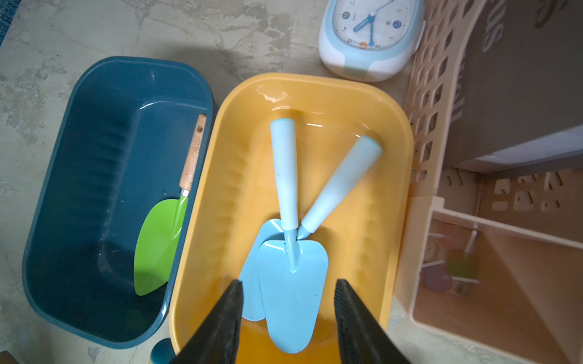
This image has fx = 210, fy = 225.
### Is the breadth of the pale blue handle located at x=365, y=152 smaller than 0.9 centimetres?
No.

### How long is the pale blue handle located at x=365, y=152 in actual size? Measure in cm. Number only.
11.3

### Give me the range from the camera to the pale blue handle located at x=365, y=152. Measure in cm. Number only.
19.0

